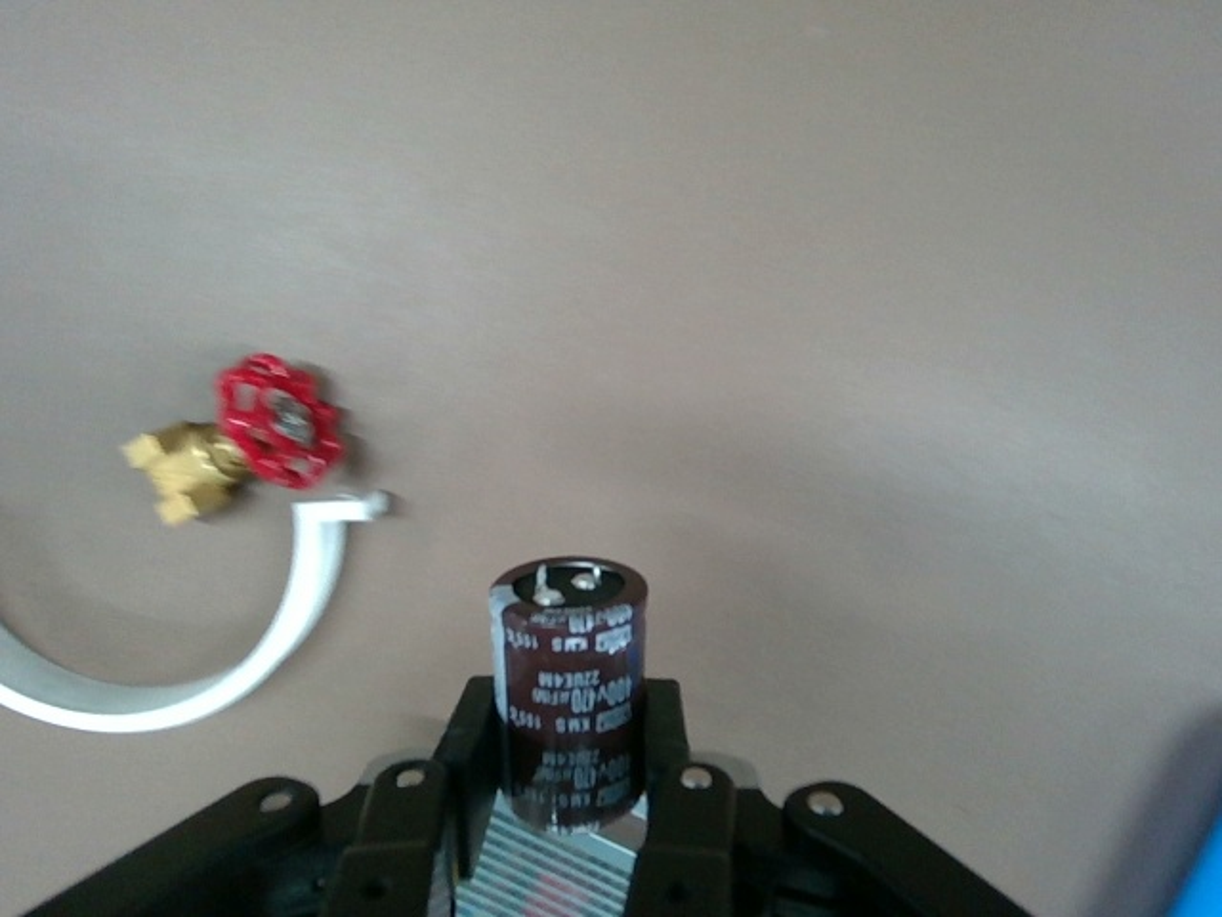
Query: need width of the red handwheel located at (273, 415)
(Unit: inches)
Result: Approx. 1.9 inches.
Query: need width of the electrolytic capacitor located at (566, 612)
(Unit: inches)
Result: Approx. 1.1 inches.
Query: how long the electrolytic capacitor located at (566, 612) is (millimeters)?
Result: Approx. 52 millimeters.
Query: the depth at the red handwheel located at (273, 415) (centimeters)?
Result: Approx. 25.7 centimeters.
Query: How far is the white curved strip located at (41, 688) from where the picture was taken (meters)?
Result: Approx. 0.290 meters.
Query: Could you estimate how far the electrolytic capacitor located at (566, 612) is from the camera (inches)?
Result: Approx. 5.2 inches.
